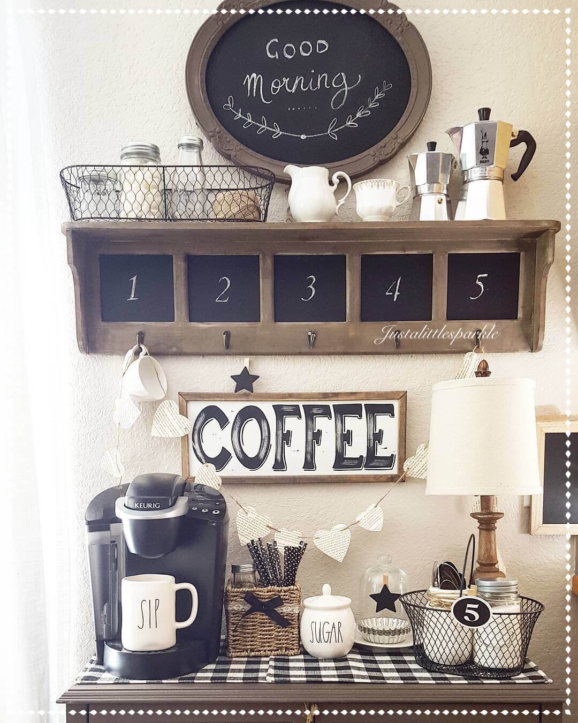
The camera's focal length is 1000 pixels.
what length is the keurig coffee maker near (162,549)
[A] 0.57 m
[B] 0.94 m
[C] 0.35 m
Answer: C
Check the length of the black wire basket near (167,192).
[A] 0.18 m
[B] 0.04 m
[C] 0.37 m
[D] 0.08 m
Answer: C
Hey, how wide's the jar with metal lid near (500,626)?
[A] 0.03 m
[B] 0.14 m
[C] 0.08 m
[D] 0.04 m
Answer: C
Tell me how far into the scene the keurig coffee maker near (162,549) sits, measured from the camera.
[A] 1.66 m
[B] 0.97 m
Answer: A
